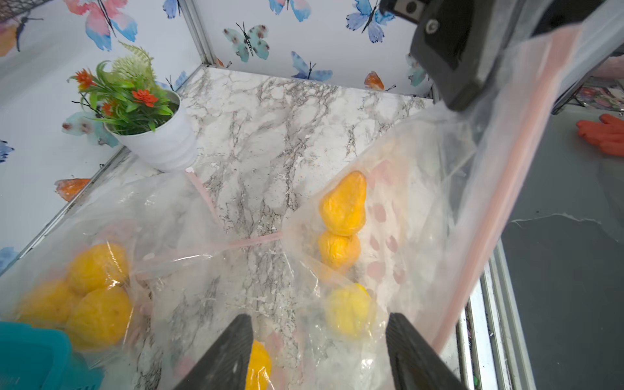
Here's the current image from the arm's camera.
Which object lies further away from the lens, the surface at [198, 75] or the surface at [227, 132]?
the surface at [198, 75]
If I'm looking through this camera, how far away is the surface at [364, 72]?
662 millimeters
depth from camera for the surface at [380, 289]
341 millimeters
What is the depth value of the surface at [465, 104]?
90 millimeters
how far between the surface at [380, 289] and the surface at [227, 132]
461 millimeters
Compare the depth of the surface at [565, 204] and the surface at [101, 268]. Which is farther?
the surface at [565, 204]
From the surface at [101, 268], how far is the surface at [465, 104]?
437 millimeters
